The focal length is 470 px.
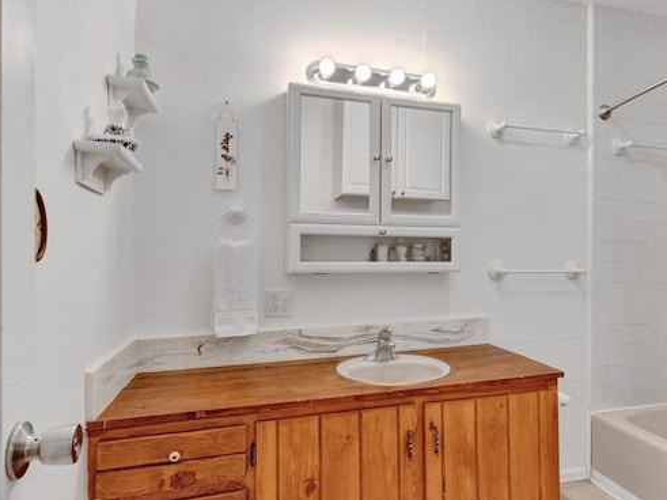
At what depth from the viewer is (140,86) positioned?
5.03 ft

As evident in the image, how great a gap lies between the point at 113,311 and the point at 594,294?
86.9 inches

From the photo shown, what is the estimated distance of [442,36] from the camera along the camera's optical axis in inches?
86.1

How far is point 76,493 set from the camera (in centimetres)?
131

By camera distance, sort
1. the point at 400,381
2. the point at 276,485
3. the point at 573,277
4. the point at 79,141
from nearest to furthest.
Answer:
the point at 79,141, the point at 276,485, the point at 400,381, the point at 573,277

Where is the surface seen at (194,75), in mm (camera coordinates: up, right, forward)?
(698, -548, 1919)

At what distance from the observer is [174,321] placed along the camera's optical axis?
1.91m

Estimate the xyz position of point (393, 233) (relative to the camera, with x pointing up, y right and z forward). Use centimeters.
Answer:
(7, 26, 201)

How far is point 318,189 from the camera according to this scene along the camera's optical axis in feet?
6.42

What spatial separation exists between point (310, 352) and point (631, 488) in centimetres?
166

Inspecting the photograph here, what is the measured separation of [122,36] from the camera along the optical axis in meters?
1.69

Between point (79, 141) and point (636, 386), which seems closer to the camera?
point (79, 141)

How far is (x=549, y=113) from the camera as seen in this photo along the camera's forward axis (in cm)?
232

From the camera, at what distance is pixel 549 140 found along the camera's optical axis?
91.3 inches

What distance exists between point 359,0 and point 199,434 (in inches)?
73.0

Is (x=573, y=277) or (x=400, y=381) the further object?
(x=573, y=277)

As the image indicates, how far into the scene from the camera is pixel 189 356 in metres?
1.90

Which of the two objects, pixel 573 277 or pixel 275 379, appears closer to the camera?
pixel 275 379

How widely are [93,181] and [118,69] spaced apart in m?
0.51

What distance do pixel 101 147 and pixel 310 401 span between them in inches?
37.0

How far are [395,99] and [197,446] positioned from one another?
4.91 ft

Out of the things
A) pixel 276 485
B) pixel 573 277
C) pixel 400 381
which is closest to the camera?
pixel 276 485

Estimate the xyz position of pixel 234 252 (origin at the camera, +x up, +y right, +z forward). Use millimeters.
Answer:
(-6, -372, 1837)
